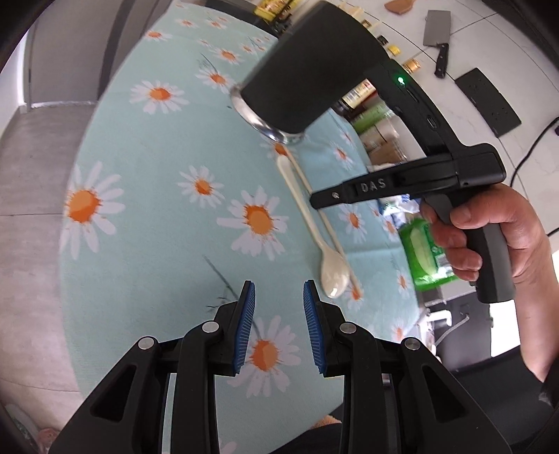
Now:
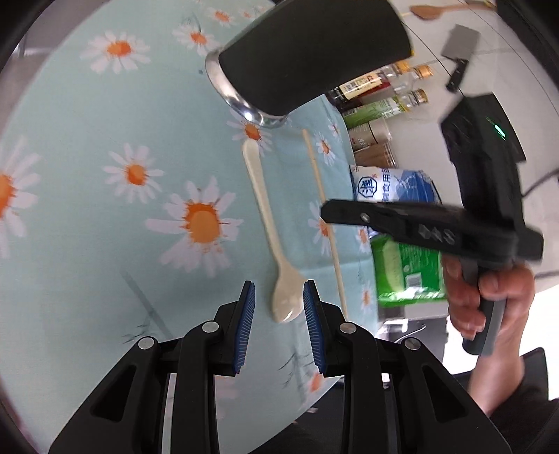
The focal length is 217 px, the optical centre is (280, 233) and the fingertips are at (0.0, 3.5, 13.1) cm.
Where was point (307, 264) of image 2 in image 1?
[343, 250]
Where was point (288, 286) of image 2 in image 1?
[330, 267]
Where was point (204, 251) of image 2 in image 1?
[263, 240]
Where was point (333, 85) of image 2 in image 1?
[335, 101]
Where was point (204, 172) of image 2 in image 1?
[252, 183]
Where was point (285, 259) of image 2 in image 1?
[326, 246]
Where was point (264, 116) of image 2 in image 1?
[286, 135]
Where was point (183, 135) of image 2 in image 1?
[230, 157]
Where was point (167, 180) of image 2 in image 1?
[227, 190]
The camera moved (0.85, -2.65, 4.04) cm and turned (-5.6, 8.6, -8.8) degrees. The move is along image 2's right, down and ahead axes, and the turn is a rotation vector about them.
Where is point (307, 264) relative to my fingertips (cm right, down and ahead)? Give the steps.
Match in image 1: (343, 250)
Lens distortion: small
With the camera's turn undone = (343, 250) rotated by (5.6, -8.6, 8.8) degrees = (307, 235)
Parallax in y = 235 - 264 = -29 px
Pixels from centre = 235 - 233 = 2 px
Depth = (focal length × move down - pixels from centre × move ahead) / parallax = (217 × (-2.65) - 2 × 4.04) / (-29) = (-575.05 - 8.08) / (-29) = -583.13 / (-29) = 20.1 cm
Right of the camera = (x - centre x) × depth / focal length = (307 - 280) × 20.1 / 217 = 2.5 cm
Down from the camera = (y - centre y) × depth / focal length = (264 - 233) × 20.1 / 217 = 2.9 cm
Offset = (right, down, depth) - fingertips = (2.5, 2.9, 20.1) - (0.0, 3.5, 13.1) = (2.5, -0.6, 7.0) cm
Between the fingers? no
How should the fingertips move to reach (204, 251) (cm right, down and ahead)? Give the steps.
Match in image 1: (263, 240)
Lens distortion: small
With the camera's turn undone = (263, 240) rotated by (5.6, -8.6, 8.8) degrees = (230, 213)
Parallax in y = 213 - 251 = -38 px
Pixels from centre = 213 - 233 = -20 px
Depth = (focal length × move down - pixels from centre × move ahead) / parallax = (217 × (-2.65) - (-20) × 4.04) / (-38) = (-575.05 - (-80.8)) / (-38) = -494.25 / (-38) = 13.0 cm
Right of the camera ≈ -4.8 cm
Down from the camera ≈ 1.1 cm
Offset = (right, down, depth) - fingertips = (-4.8, 1.1, 13.0) - (0.0, 3.5, 13.1) = (-4.8, -2.4, -0.1) cm
Between the fingers? no
